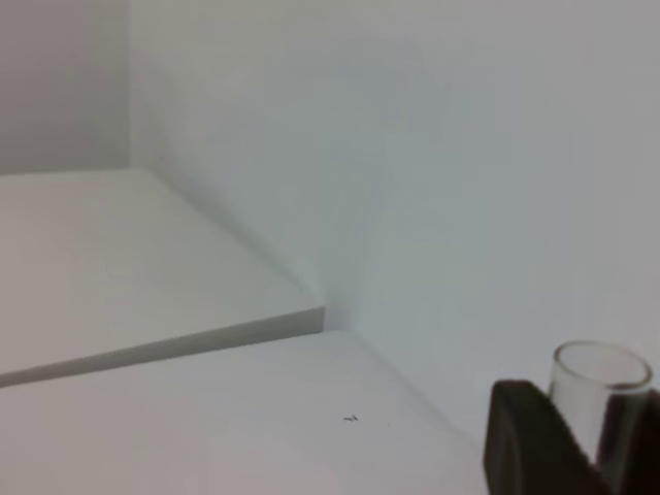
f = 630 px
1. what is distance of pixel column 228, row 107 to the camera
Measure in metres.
Around 0.827 metres
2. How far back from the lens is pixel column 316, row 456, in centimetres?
Around 46.5 centimetres
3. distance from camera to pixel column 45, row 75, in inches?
Around 42.3 inches
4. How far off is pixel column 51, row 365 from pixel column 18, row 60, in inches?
Around 28.0 inches
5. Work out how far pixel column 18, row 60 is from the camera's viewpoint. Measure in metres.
Around 1.044 metres
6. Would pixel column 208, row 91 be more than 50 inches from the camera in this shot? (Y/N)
N
